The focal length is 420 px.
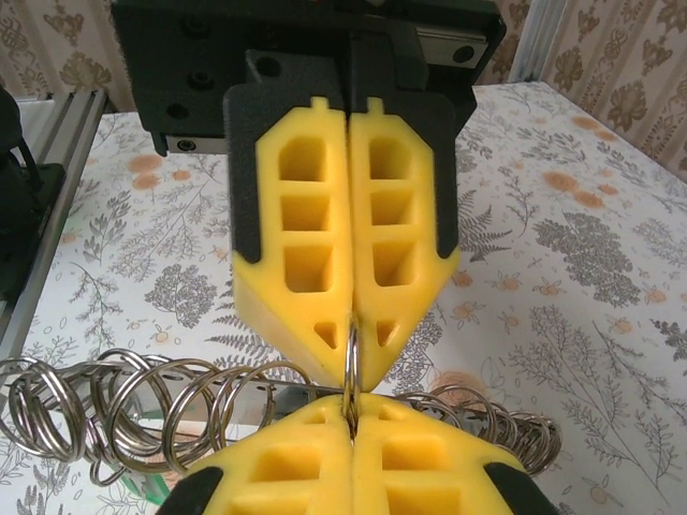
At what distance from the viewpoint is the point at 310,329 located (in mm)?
88

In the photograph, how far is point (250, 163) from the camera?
0.088 m

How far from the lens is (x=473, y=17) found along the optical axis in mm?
116

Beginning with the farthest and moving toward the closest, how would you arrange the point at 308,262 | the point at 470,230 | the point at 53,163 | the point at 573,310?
the point at 53,163 > the point at 470,230 > the point at 573,310 > the point at 308,262

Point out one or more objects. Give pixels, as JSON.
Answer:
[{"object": "keyring", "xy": [351, 365]}]

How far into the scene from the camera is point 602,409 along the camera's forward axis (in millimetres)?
296

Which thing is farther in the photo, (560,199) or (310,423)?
(560,199)

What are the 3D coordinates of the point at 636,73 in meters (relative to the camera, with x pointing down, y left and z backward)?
(-0.263, -0.414, -0.592)

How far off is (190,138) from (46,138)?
0.536 m

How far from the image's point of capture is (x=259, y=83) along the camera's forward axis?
91mm

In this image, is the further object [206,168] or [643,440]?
[206,168]

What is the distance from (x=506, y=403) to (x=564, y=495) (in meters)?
0.063

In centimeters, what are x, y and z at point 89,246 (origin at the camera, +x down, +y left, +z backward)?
(-1.0, 24.4, -39.5)

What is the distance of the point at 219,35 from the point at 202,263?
0.310 m

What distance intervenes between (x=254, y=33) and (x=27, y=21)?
26.26 inches

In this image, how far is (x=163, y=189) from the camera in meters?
0.463

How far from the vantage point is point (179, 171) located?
1.606 feet

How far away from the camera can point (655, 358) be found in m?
0.327
